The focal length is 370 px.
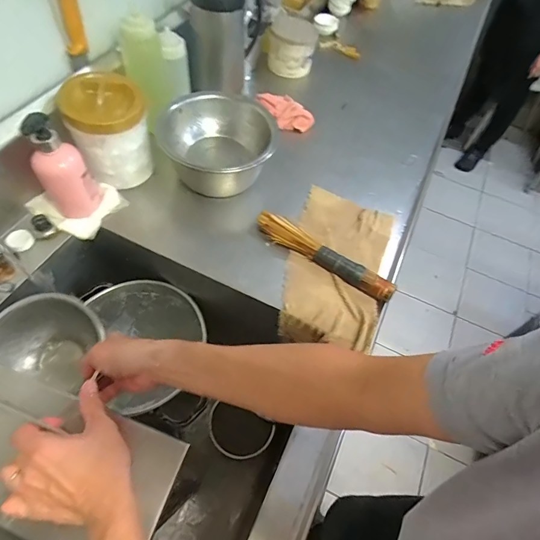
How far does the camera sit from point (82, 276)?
0.81 meters

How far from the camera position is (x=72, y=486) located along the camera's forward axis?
13.60 inches

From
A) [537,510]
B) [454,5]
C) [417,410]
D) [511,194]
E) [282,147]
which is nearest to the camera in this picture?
[537,510]

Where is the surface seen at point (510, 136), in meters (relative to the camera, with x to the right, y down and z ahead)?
(1.532, -0.852, 2.367)

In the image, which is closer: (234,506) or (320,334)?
(320,334)

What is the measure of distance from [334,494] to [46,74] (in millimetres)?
1467

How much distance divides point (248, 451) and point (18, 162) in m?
0.70

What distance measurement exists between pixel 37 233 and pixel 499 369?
74.5cm

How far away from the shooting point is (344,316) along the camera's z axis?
64.2 cm

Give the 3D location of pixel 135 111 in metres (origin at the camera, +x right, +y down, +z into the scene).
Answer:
(-0.243, -0.287, 0.672)

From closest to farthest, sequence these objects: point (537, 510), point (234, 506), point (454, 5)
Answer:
point (537, 510) → point (234, 506) → point (454, 5)

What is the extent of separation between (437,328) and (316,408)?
4.840ft

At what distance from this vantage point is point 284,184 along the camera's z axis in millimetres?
1044

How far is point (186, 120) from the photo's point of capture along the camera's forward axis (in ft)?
2.60

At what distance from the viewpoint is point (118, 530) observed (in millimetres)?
321

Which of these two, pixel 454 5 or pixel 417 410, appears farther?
pixel 454 5

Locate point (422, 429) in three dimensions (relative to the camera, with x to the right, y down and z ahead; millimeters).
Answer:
(138, 144, 335)

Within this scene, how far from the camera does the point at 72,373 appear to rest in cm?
51.2

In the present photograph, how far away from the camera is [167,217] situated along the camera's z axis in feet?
2.62

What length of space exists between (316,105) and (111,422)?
1.02m

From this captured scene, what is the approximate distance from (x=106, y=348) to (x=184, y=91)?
2.227 feet

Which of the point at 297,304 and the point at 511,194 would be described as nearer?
the point at 297,304

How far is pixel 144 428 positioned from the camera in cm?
41.5
